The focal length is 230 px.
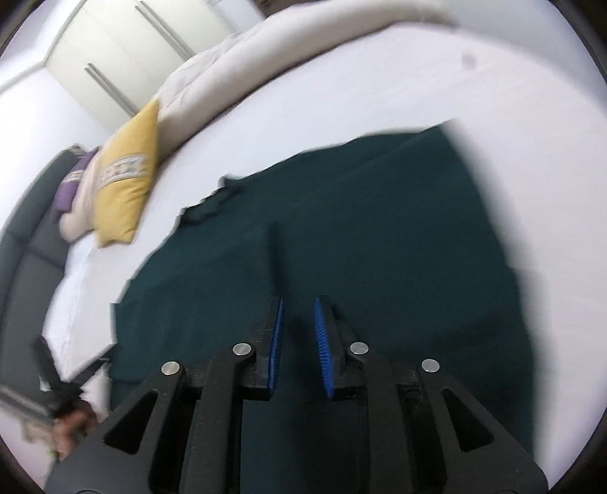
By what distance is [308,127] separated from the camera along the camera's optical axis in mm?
275

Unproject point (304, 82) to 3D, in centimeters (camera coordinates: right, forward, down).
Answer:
(1.3, 38.9, -32.6)

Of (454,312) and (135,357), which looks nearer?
(454,312)

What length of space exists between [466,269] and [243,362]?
0.421 feet

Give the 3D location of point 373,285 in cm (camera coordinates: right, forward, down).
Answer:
(4.7, 13.9, 2.5)

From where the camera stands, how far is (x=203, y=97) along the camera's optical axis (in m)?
0.542

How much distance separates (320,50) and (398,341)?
0.675 metres

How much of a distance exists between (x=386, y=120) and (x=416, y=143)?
0.062 metres

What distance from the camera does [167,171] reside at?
1.919 ft

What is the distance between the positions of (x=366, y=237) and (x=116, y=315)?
42.0 centimetres

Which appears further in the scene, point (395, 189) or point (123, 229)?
point (123, 229)

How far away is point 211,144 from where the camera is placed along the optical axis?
469 mm

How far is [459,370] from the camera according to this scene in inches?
3.46

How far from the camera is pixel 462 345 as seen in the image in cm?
9.4

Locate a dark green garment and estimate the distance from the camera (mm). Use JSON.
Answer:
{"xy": [360, 236], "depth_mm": 159}

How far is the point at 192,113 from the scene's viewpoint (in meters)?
0.572

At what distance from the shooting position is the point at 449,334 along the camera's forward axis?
3.93 inches

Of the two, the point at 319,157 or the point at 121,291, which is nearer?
the point at 319,157
